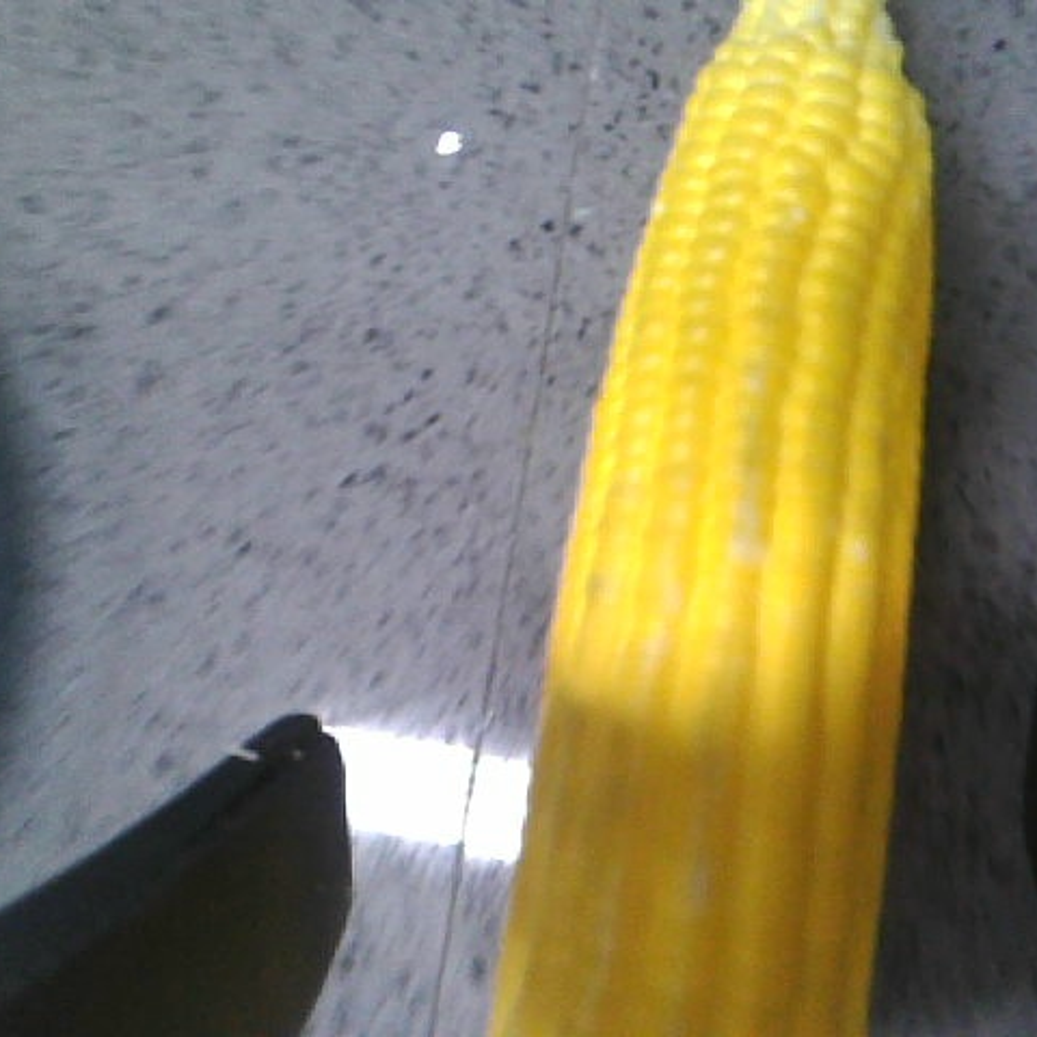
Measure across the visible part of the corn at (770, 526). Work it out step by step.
True size ≈ 4.5 cm
Opposite edges: (577, 505), (912, 543)
Apparent size = √((912 - 577)² + (543 - 505)²) = 337 px
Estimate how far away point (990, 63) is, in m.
0.183
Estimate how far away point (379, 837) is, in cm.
18.3
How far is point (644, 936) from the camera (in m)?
0.122
